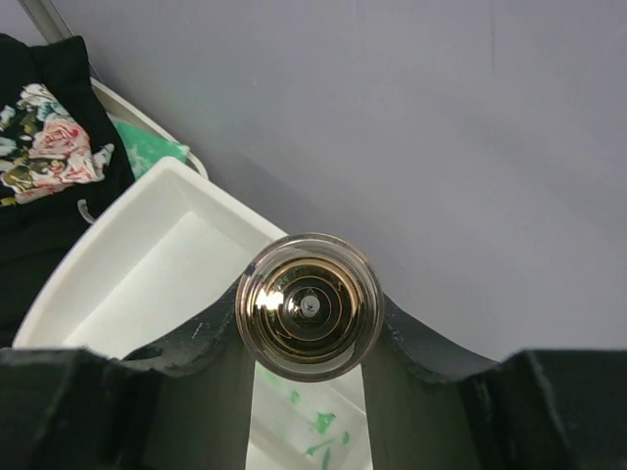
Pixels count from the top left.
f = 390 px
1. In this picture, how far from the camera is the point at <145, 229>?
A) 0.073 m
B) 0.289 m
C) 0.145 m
B) 0.289 m
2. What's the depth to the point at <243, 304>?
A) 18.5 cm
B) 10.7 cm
B) 10.7 cm
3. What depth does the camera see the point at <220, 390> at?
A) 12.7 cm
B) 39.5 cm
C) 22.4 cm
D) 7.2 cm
D) 7.2 cm
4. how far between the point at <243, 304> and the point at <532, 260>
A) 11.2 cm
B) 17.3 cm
B) 17.3 cm
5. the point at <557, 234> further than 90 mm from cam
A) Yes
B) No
A) Yes
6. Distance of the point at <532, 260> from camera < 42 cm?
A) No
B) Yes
B) Yes
